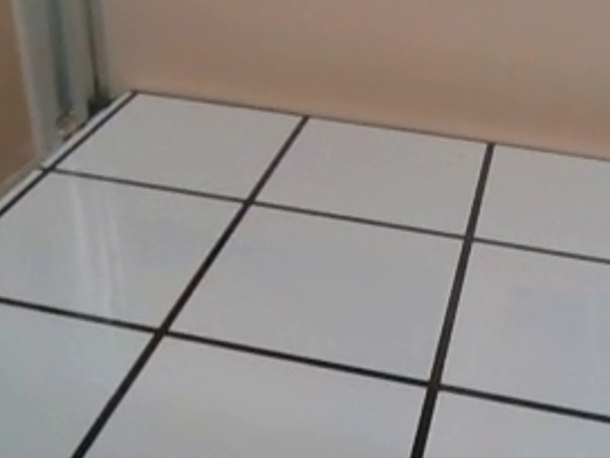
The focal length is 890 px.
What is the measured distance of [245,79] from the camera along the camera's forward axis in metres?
0.51

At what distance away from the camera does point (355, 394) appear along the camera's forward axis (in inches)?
11.54

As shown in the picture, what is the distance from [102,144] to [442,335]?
21.2 centimetres

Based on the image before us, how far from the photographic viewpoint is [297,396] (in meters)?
0.29

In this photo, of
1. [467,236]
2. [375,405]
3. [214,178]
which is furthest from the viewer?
[214,178]

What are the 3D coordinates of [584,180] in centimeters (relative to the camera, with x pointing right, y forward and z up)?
(13.5, 42.7, 2.3)

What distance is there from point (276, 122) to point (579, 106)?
159mm

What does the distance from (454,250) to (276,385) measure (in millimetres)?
113

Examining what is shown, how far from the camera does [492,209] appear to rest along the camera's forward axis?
401mm

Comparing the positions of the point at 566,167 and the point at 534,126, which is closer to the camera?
the point at 566,167

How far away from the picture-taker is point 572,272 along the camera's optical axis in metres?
0.36

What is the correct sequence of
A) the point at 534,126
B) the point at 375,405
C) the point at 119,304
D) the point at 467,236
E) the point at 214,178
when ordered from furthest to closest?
1. the point at 534,126
2. the point at 214,178
3. the point at 467,236
4. the point at 119,304
5. the point at 375,405

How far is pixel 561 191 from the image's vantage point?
41.8cm

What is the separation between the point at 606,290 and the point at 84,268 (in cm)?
20.7

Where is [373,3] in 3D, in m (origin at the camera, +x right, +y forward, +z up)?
(0.036, 0.474, 0.118)

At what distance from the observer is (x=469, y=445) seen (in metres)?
0.27

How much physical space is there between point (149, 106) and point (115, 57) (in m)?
0.06

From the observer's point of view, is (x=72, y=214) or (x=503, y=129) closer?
(x=72, y=214)

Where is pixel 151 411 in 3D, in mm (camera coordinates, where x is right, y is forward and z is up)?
(-49, 284, -59)

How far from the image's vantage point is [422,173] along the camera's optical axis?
430mm

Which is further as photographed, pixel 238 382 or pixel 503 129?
pixel 503 129

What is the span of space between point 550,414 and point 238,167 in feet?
0.67

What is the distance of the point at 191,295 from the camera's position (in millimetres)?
339
